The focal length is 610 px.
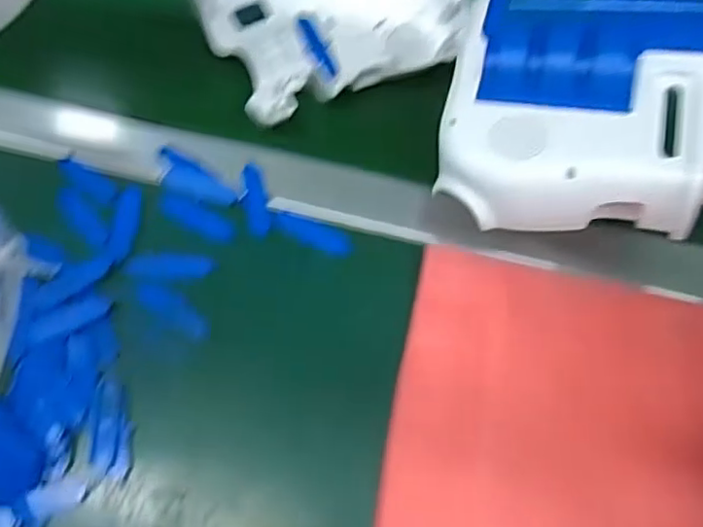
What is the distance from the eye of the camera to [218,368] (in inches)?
14.97

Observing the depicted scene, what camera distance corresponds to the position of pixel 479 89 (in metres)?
0.339

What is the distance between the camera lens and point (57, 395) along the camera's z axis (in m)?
0.362

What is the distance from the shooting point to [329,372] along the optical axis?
1.261 feet

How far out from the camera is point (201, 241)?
40.6cm

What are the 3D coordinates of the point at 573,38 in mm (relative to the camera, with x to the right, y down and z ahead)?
(110, -113, 314)

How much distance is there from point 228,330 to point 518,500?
0.196 m

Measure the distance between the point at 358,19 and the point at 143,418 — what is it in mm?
334

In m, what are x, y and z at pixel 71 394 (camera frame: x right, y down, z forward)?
(-0.171, 0.079, 0.364)

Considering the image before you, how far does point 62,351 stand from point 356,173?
0.243 meters

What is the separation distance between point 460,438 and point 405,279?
3.95 inches

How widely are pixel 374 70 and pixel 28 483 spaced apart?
34.9 cm

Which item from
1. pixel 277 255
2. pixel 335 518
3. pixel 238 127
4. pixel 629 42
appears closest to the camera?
pixel 629 42

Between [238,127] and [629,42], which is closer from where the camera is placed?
[629,42]

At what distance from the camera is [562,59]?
1.048ft

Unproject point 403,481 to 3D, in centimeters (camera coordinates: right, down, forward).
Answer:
(2.9, 12.5, 36.2)

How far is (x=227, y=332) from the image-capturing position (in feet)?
1.266

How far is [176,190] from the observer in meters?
0.421

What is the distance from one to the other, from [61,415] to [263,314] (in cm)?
13.4

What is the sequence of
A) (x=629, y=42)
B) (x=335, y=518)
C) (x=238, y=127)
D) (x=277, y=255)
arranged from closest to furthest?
(x=629, y=42)
(x=335, y=518)
(x=277, y=255)
(x=238, y=127)

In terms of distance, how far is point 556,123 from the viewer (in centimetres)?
32.1

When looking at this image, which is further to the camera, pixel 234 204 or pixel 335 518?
pixel 234 204

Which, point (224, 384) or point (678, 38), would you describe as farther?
point (224, 384)
